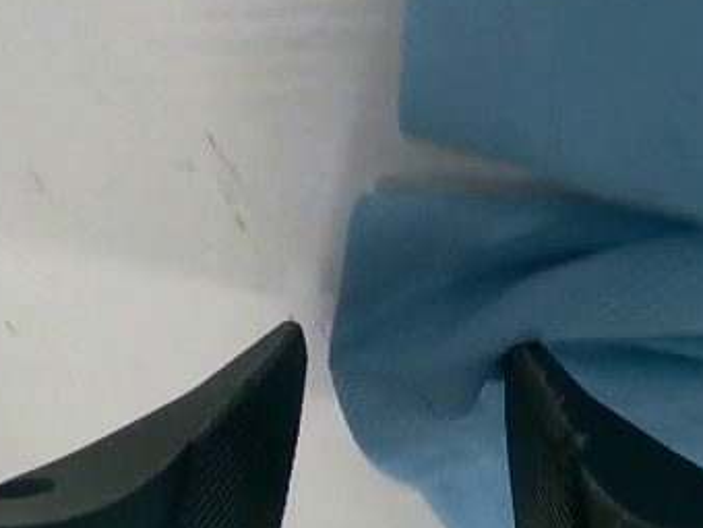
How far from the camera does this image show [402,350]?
0.511 feet

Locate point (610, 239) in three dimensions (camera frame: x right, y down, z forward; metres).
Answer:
(0.044, -0.004, 0.133)

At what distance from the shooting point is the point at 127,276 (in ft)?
0.571

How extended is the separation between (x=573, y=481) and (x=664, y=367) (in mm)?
67

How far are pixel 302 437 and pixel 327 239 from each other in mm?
58

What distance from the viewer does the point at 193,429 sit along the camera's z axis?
9.6 cm

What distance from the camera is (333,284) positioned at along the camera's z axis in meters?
0.162

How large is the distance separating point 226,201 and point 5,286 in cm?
6.2

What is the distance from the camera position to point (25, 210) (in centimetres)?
17.0

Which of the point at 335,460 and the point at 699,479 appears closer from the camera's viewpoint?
the point at 699,479

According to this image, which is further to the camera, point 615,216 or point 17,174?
point 17,174

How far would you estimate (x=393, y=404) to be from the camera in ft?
0.545

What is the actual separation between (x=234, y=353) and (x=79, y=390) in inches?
1.79

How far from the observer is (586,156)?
0.123 metres

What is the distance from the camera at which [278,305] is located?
168mm

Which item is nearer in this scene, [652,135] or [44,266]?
[652,135]

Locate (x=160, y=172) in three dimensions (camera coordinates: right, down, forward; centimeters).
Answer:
(-3.5, -1.7, 15.6)

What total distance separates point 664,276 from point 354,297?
57mm

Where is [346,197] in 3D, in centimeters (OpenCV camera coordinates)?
(-0.1, -1.2, 14.9)

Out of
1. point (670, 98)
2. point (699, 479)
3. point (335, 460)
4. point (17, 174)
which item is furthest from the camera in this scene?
point (335, 460)

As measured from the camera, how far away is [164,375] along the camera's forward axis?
0.622 feet

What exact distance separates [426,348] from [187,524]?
0.080 m

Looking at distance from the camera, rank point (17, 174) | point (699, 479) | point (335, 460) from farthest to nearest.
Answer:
point (335, 460)
point (17, 174)
point (699, 479)
